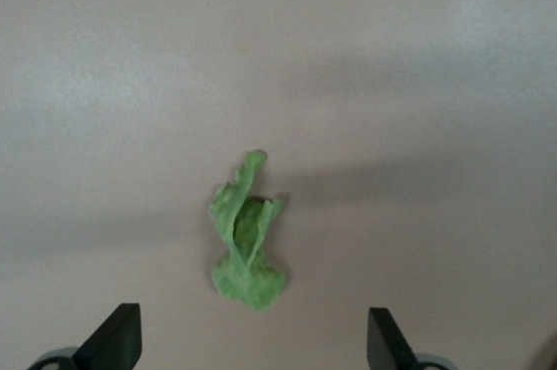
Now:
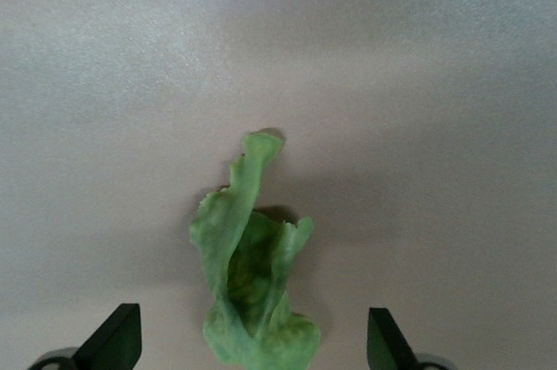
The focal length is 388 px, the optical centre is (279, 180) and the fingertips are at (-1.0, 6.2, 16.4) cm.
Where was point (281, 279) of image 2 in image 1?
[263, 233]
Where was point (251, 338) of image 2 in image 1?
[244, 265]
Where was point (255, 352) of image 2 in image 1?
[246, 275]
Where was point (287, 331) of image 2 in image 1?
[264, 270]
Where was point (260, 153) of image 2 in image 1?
[253, 163]
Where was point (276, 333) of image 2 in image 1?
[258, 268]
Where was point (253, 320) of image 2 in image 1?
[246, 255]
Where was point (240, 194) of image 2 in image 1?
[241, 185]
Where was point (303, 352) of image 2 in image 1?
[274, 283]
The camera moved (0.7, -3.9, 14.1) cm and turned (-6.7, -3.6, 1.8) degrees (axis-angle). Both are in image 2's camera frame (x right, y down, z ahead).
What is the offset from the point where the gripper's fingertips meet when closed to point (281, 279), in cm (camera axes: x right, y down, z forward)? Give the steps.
Match in image 1: (263, 233)
Lens distortion: small
With the camera's turn undone = (263, 233) rotated by (6.7, 3.6, -1.8) degrees = (288, 187)
Shift in y = 187 − 279 = -92 px
Pixels from centre = 187 − 180 = 7 px
Depth = (focal length × move down − pixels from centre × move ahead) / shift = (388 × (-3.9) − 7 × 14.1) / (-92) = (-1513.2 − 98.7) / (-92) = -1611.9 / (-92) = 17.5 cm
Right of the camera = (x − centre x) × depth / focal length = (281 − 279) × 17.5 / 388 = 0.1 cm
Down from the camera = (y − centre y) × depth / focal length = (279 − 180) × 17.5 / 388 = 4.5 cm
Offset = (right, down, depth) − fingertips = (0.1, 4.5, 17.5) − (-1.0, 6.2, 16.4) = (1.1, -1.7, 1.1) cm
If I closed now, would that point be between the fingertips? maybe
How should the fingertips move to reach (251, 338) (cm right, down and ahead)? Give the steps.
Match in image 1: (244, 265)
Lens distortion: small
With the camera's turn undone = (244, 265) rotated by (6.7, 3.6, -1.8) degrees = (271, 219)
Shift in y = 219 − 338 = -119 px
Pixels from centre = 219 − 180 = 39 px
Depth = (focal length × move down − pixels from centre × move ahead) / shift = (388 × (-3.9) − 39 × 14.1) / (-119) = (-1513.2 − 549.9) / (-119) = -2063.1 / (-119) = 17.3 cm
Right of the camera = (x − centre x) × depth / focal length = (251 − 279) × 17.3 / 388 = -1.2 cm
Down from the camera = (y − centre y) × depth / focal length = (338 − 180) × 17.3 / 388 = 7.0 cm
Offset = (right, down, depth) − fingertips = (-1.2, 7.0, 17.3) − (-1.0, 6.2, 16.4) = (-0.2, 0.8, 0.9) cm
If I closed now, would that point be between the fingertips? maybe
